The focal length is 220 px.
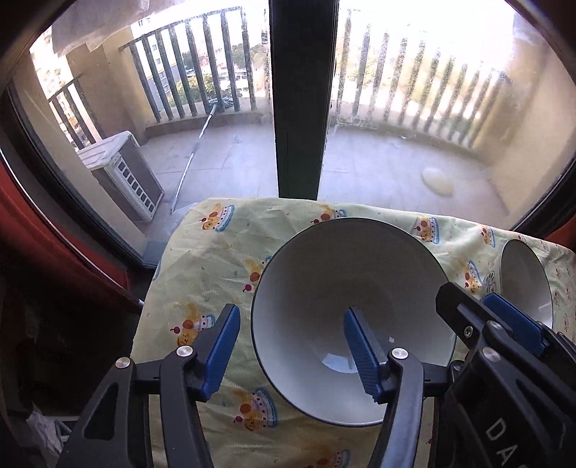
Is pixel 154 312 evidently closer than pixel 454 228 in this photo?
Yes

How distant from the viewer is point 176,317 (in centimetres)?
16.7

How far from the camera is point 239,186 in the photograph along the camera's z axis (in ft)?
4.053

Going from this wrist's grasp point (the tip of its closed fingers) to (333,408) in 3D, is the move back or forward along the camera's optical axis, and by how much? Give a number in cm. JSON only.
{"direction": "back", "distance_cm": 3.4}

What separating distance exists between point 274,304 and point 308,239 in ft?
0.150

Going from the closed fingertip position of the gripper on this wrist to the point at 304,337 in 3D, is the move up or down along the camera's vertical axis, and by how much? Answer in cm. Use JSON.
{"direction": "down", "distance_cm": 2.0}

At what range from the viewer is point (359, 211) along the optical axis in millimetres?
228

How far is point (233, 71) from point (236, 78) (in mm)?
66

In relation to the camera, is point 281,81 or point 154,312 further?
point 281,81

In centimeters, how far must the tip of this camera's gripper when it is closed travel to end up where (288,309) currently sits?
0.4

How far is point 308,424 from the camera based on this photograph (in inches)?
5.39

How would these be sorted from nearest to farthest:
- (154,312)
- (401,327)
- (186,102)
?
(401,327) → (154,312) → (186,102)

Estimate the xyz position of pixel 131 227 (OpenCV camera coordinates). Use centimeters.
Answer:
(-79.1, -12.0, 89.7)

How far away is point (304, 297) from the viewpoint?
5.64 inches

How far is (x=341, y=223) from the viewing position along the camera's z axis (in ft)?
0.472

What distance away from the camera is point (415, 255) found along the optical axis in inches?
5.33

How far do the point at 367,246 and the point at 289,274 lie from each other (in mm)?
58

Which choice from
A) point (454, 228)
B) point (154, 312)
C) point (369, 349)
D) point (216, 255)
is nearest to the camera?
point (369, 349)

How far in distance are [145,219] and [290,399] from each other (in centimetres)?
136.2

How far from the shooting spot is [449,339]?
0.104 metres

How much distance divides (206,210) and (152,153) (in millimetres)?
1784

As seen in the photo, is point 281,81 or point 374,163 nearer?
point 281,81

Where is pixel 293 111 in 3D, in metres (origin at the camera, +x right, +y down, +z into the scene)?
(0.004, -0.187, 0.253)

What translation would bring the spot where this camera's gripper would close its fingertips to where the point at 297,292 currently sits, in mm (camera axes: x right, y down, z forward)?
(5, -9, 10)

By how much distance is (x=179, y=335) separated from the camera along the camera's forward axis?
0.161 m

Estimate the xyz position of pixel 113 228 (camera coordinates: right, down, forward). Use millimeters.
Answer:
(-772, -100, 736)

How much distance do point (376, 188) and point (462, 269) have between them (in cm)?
100.9
